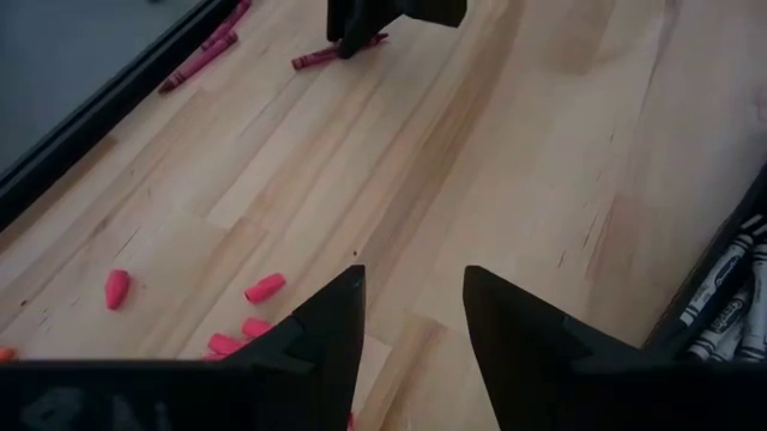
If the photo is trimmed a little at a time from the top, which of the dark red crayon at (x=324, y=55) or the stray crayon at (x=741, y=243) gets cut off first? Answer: the dark red crayon
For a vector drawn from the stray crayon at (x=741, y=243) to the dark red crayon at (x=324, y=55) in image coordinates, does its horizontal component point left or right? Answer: left
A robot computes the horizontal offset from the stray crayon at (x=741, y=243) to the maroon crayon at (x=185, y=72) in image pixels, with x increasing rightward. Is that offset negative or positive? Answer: negative
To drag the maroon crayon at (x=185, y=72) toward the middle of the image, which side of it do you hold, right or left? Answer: right
